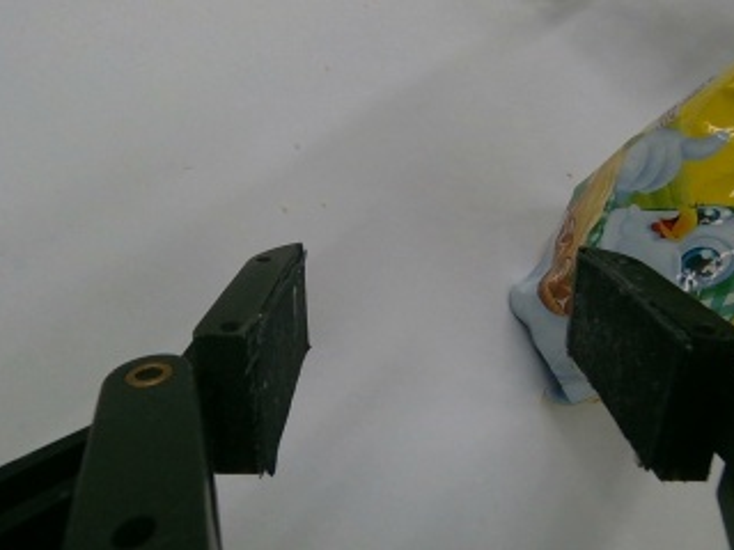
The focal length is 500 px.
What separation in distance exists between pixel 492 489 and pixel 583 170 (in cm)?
17.4

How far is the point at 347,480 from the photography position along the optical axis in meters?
0.171

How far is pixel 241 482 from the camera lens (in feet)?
0.536

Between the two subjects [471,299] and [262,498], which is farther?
[471,299]

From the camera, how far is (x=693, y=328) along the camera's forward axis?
72 millimetres

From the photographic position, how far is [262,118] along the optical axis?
23.5 centimetres

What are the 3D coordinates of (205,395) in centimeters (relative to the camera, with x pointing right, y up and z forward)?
(-2.4, -1.8, 7.5)

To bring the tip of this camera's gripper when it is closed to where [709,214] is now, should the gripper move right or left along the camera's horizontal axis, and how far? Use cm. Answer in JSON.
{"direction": "right", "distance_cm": 8.5}

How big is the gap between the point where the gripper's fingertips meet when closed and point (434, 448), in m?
0.088

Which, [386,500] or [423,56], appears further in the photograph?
[423,56]

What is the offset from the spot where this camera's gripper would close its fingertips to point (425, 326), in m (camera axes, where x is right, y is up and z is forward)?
(0.009, -0.013, 0.089)

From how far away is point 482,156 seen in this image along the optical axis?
0.251 meters

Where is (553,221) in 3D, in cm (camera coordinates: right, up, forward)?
(9.2, 2.7, 24.1)

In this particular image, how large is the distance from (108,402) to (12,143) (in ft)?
0.618

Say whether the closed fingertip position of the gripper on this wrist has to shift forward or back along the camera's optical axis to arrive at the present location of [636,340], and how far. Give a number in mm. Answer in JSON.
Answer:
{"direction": "back", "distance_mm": 32}

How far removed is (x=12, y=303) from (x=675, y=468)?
0.651 ft

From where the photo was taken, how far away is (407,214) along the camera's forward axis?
226 mm

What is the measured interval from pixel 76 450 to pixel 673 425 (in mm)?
86

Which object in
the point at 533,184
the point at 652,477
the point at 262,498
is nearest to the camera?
the point at 262,498

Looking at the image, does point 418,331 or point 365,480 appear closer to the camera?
point 365,480

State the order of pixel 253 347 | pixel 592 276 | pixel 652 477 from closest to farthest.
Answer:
pixel 253 347
pixel 592 276
pixel 652 477

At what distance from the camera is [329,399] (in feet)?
0.596

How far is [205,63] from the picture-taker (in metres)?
0.244

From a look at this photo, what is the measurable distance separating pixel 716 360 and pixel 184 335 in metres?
0.162

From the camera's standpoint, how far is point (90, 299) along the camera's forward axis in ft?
0.595

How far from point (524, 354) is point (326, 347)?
0.270 feet

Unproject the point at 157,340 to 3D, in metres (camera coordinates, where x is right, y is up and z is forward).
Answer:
(-0.074, -0.023, 0.179)
